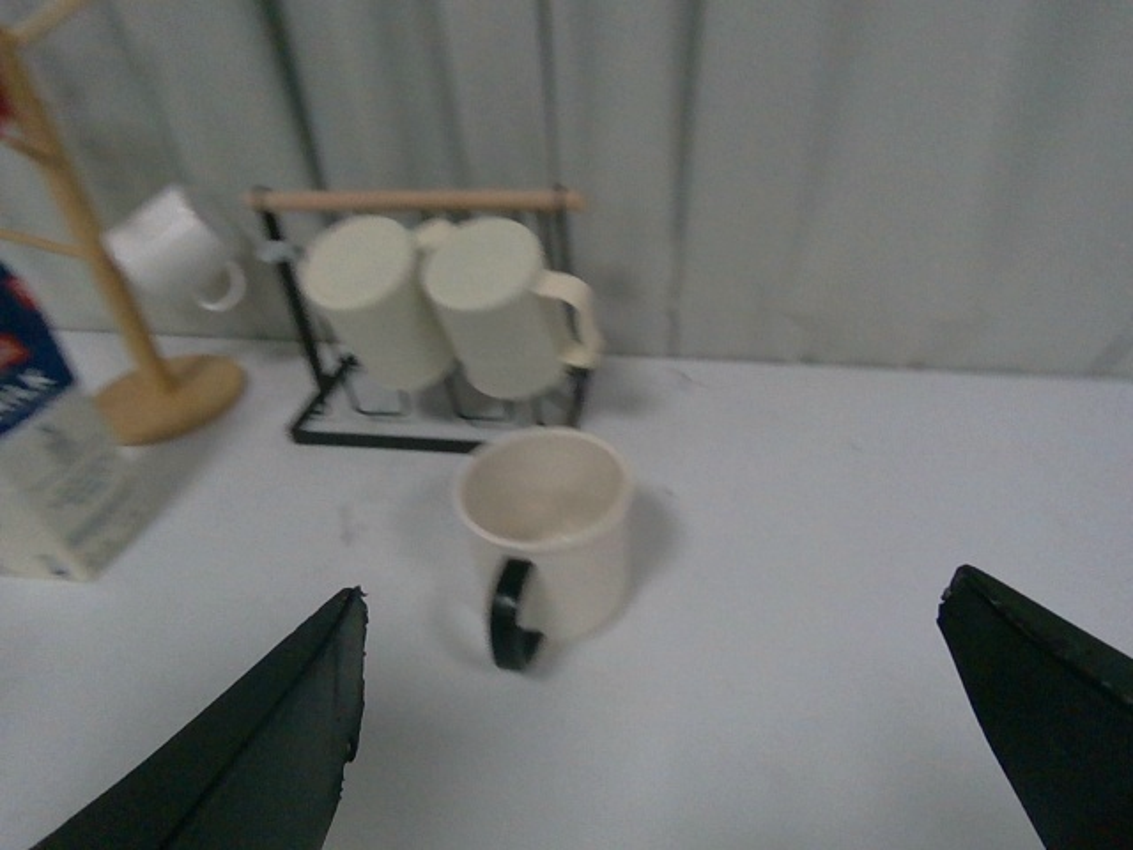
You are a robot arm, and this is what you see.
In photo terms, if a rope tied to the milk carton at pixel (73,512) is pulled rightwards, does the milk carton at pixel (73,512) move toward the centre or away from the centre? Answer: Toward the centre.
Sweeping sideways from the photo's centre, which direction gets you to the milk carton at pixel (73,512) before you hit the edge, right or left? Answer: Left.
